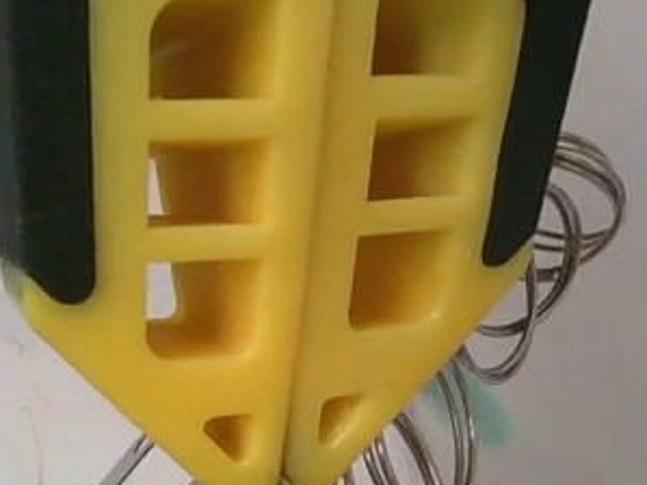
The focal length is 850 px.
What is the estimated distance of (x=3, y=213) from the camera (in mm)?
69

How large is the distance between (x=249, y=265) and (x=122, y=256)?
0.01 metres

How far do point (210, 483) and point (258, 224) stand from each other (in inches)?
1.06

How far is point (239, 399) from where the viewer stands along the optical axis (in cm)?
7.9

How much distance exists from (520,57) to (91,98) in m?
0.04

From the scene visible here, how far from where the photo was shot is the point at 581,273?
1.421ft

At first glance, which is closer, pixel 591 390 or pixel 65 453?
pixel 65 453

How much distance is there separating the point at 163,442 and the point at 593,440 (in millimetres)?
334

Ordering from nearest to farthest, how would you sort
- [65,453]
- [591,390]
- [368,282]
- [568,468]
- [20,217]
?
[20,217], [368,282], [65,453], [568,468], [591,390]

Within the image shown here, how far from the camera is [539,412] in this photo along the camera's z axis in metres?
0.38

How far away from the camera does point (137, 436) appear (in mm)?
343

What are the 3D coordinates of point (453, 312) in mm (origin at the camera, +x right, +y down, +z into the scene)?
(13, 7, 86)

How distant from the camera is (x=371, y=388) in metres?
0.09

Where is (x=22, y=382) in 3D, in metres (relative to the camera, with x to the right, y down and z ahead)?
(-0.128, 0.059, 0.350)

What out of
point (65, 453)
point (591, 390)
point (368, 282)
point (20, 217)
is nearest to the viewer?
point (20, 217)

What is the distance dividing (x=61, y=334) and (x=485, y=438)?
322 millimetres

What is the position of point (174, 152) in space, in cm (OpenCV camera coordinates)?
(-1.3, -0.8, 7.4)

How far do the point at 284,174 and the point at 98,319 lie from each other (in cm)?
2.0

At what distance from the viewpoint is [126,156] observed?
2.61 inches

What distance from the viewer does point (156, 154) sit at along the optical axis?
2.93 inches

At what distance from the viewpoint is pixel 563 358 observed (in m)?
0.40

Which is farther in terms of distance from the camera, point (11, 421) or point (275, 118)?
point (11, 421)

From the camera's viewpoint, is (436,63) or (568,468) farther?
(568,468)
